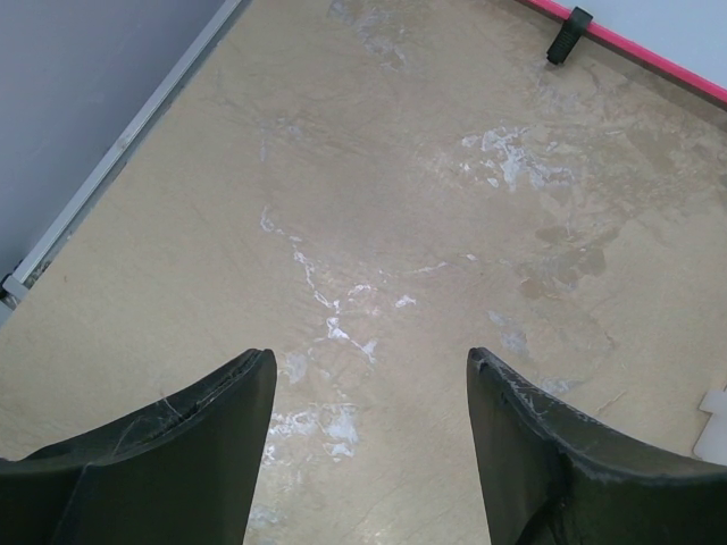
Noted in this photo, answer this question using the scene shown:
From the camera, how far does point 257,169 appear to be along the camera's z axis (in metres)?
0.342

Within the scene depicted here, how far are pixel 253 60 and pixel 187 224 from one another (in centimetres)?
12.6

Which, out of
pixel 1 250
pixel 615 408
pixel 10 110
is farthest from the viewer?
pixel 1 250

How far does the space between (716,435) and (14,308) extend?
1.565ft

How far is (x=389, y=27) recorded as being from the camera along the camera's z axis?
0.345 meters

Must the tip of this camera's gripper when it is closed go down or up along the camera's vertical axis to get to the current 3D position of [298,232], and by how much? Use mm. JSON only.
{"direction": "up", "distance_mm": 53}

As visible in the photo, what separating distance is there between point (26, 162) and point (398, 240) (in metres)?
0.262

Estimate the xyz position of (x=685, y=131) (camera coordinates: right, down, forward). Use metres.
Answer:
(0.214, -0.094, 0.309)

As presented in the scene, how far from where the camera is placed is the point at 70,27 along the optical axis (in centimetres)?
31.9

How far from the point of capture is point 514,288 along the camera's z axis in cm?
30.9

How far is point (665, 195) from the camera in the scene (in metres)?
0.305

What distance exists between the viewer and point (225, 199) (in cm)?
34.1

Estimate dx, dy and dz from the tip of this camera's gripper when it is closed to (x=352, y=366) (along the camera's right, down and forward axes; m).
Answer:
(-0.008, 0.034, 0.167)

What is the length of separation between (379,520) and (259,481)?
0.262 feet

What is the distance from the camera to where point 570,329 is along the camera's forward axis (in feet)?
0.988

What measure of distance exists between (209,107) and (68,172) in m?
0.124

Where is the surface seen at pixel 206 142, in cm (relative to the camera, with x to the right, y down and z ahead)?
(-10.9, -9.1, 34.9)

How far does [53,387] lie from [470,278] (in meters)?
0.287

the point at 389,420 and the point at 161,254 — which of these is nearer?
the point at 389,420

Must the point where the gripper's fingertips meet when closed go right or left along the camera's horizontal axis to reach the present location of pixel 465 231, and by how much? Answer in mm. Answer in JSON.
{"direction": "right", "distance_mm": 65}

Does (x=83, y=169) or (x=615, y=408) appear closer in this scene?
(x=615, y=408)

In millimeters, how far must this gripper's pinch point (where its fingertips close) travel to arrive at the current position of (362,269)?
177

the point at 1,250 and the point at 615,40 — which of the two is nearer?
the point at 615,40

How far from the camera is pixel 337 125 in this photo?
33.9 centimetres

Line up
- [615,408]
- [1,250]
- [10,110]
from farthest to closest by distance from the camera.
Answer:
[1,250], [10,110], [615,408]

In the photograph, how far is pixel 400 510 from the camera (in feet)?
0.981

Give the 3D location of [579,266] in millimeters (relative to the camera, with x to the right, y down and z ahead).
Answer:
(140, -4, 306)
